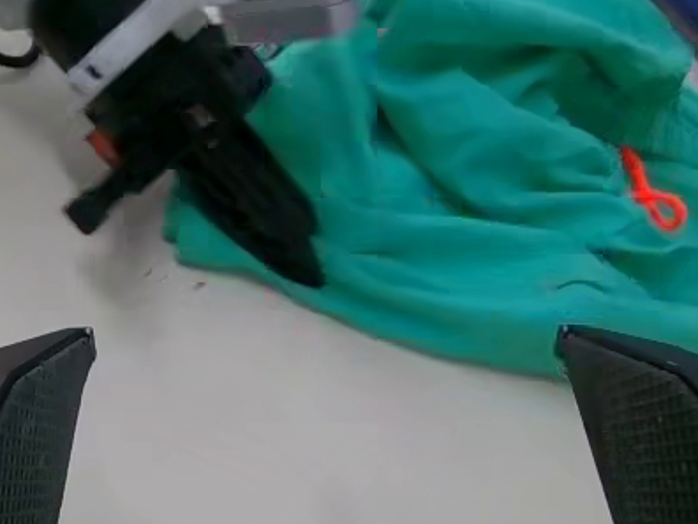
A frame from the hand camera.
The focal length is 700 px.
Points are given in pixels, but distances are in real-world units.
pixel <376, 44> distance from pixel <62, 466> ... 27.5 centimetres
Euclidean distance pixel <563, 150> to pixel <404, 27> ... 9.2 centimetres
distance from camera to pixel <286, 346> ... 24.0 centimetres
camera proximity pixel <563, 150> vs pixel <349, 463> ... pixel <349, 463>
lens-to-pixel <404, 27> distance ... 32.4 centimetres
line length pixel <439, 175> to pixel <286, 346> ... 12.3 centimetres
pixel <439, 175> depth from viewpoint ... 32.1 centimetres
